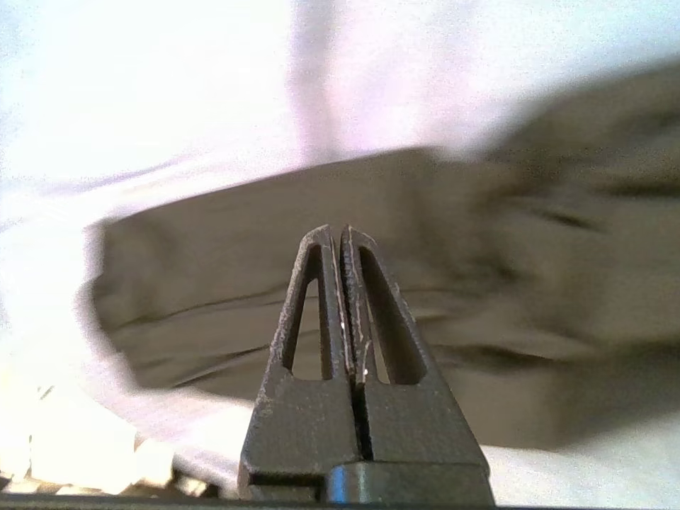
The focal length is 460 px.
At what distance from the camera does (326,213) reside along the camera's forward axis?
0.362 meters

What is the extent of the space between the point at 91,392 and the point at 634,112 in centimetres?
53.2

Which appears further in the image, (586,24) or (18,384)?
(18,384)

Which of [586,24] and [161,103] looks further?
[161,103]

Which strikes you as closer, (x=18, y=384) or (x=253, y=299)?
(x=253, y=299)

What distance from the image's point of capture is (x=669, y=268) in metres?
0.273

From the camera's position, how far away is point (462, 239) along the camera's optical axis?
0.317m

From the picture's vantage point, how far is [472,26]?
0.322 meters

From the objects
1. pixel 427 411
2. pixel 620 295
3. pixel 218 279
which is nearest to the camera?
pixel 427 411

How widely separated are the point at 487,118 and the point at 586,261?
11.1cm

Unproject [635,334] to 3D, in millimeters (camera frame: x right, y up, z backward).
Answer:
(171, -47, -281)

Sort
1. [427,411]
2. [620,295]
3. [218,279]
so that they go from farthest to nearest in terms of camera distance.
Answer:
[218,279] > [620,295] > [427,411]

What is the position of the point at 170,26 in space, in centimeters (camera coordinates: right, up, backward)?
(-16.9, 22.8, -43.9)

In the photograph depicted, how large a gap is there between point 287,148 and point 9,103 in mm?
398

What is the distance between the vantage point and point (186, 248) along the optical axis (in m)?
0.415

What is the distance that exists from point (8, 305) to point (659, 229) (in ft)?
2.070

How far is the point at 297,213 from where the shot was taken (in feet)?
1.224

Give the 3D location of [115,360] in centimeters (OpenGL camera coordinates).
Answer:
(-23.3, -10.9, -45.2)

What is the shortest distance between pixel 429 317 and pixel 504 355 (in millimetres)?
54

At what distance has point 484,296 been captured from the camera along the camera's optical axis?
1.036ft

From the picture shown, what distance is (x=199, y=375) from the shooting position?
1.343 feet

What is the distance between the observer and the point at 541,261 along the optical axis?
300 millimetres

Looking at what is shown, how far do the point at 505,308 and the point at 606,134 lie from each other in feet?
0.396
